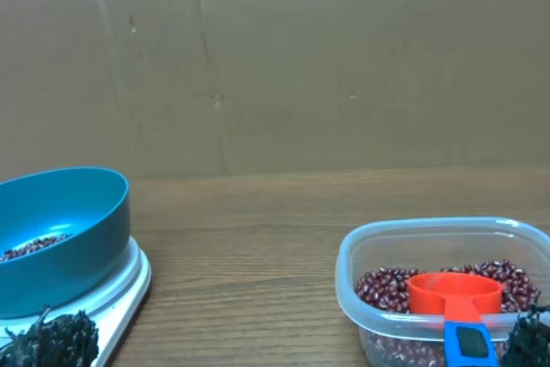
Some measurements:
Project the fingertip-to-bowl near 61,202 vector onto the approach axis: how long is it? Reply in plain English.
Answer: The remaining forward travel before the fingers are even with the bowl near 61,202 is 12.1 inches.
Quick one: lateral offset from the jaws to the bowl near 61,202? Reply in plain English.
Answer: I need to move sideways to line up with the bowl near 61,202, and the move is 9.9 inches to the left.
